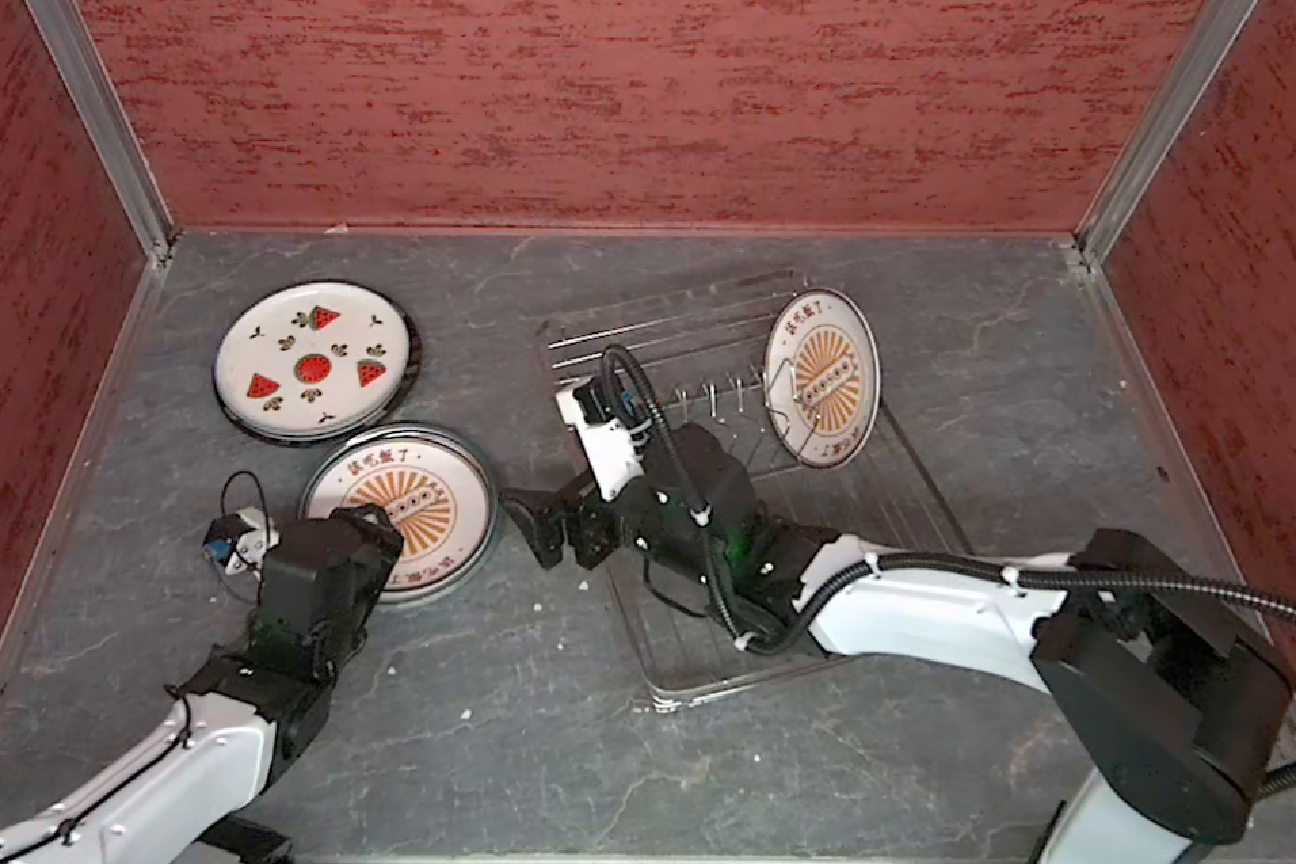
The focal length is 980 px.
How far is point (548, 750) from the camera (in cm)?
84.2
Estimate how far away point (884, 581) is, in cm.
59.3
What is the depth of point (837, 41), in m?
1.06
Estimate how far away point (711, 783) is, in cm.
83.0
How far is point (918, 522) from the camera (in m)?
0.91
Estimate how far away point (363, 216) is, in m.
1.27
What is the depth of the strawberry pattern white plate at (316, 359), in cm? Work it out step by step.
Edge pixels: (214, 359), (418, 359)
True span ≈ 22.1 cm
Span in pixels = 418 - 214 = 204 px
Depth = focal length * true span / span in pixels = 980 * 22.1 / 204 = 106.2 cm
